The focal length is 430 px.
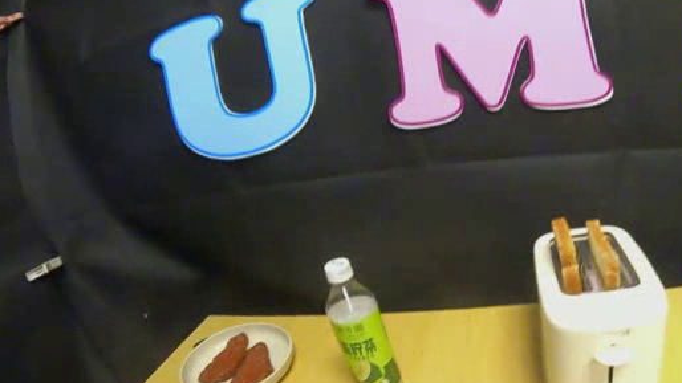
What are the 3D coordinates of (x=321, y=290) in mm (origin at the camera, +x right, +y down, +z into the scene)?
(-40, 204, 775)

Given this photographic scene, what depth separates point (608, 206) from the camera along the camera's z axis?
1.971ft

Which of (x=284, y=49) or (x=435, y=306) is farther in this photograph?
(x=435, y=306)

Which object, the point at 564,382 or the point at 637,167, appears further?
the point at 637,167

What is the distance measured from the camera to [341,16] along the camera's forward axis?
0.626m

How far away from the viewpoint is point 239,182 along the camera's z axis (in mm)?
751

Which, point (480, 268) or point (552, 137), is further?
point (480, 268)

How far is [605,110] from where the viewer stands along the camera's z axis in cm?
56.3

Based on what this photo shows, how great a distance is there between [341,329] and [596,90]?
528 mm

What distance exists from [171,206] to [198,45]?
13.41 inches

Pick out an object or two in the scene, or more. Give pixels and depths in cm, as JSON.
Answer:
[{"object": "white toaster", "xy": [600, 328], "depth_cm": 30.1}, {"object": "green-labelled bottle", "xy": [361, 331], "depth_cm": 45.3}, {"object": "small dish", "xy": [236, 361], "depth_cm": 61.7}]

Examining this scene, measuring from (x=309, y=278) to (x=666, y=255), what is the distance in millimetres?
650

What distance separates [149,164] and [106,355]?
553 millimetres

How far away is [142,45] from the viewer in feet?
2.384

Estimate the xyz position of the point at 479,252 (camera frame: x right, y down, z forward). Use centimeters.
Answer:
(22.5, 11.3, 67.7)

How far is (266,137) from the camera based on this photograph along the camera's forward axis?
712 mm

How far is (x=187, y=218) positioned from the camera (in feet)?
2.639

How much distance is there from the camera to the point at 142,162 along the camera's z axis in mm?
796
